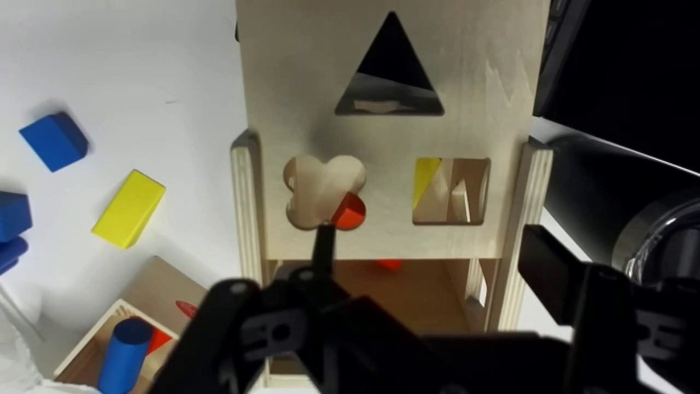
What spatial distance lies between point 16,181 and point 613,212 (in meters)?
0.43

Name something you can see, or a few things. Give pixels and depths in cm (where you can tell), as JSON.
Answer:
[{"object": "yellow block", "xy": [424, 178]}, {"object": "blue cylinder", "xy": [126, 355], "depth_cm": 32.4}, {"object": "lid", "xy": [383, 136], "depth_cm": 18.3}]

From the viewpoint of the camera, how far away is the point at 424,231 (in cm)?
20.2

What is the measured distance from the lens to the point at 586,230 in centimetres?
23.6

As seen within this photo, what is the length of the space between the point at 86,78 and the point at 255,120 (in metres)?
0.20

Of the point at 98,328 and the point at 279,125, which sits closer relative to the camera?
the point at 279,125

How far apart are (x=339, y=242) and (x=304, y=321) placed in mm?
91

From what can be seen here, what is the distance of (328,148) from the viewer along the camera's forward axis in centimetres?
18.5

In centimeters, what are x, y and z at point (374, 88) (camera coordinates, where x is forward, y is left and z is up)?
(19.2, -1.0, 5.3)

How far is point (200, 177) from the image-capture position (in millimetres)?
328

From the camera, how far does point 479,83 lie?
0.572 feet

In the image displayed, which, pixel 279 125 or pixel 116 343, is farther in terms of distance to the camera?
pixel 116 343

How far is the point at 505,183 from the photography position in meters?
0.19

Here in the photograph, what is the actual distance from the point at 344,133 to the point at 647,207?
15.4 centimetres

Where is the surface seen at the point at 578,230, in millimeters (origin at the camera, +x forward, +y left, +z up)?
(247, -139, -20)

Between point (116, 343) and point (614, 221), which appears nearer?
point (614, 221)

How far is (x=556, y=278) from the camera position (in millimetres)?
134

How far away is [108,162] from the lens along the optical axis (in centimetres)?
32.2
